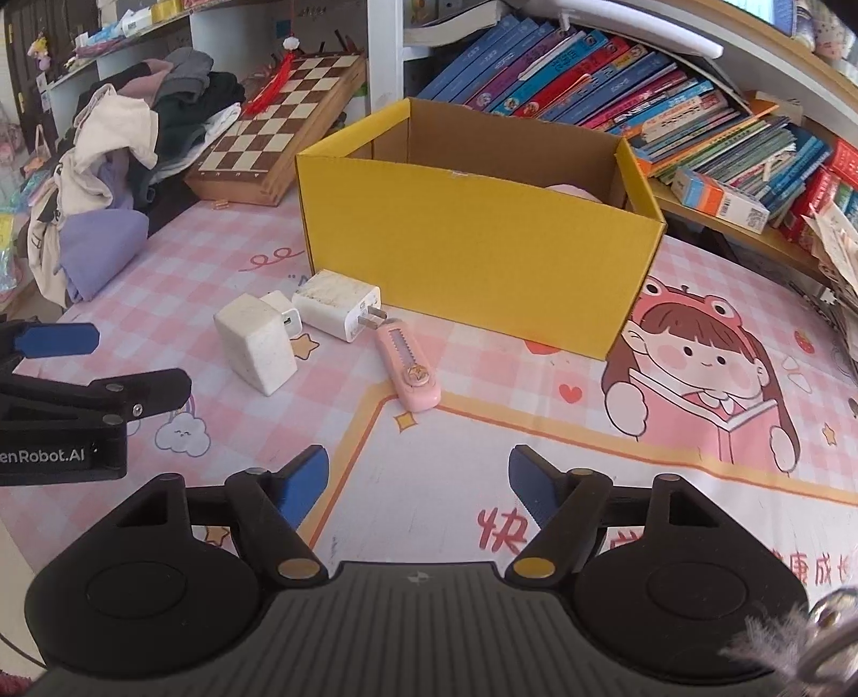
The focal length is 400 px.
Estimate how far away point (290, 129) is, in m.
0.412
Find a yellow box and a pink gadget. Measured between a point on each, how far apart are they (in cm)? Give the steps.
Yellow box: at (427, 201), depth ≈ 23.1 cm
Pink gadget: at (415, 378), depth ≈ 23.9 cm
Difference in the image plane ≈ 10.8 cm
Depth difference = 23.9 − 23.1 = 0.8 cm
Straight-line distance = √(difference in the image plane² + depth difference²) = √(10.8² + 0.8²) = 10.8 cm
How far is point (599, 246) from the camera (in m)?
0.212
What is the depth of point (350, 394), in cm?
25.2
